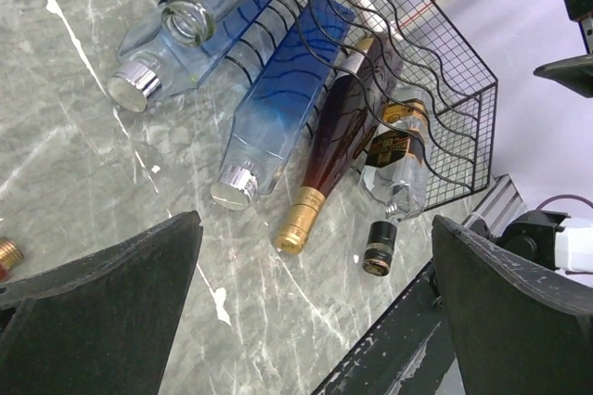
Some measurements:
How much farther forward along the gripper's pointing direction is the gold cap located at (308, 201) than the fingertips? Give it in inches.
5.8 in.
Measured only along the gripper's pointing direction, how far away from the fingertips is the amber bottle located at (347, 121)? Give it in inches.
9.9 in.
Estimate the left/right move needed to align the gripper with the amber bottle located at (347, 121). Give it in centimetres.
Right by 2.2 cm.
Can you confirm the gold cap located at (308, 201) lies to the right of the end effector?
No.
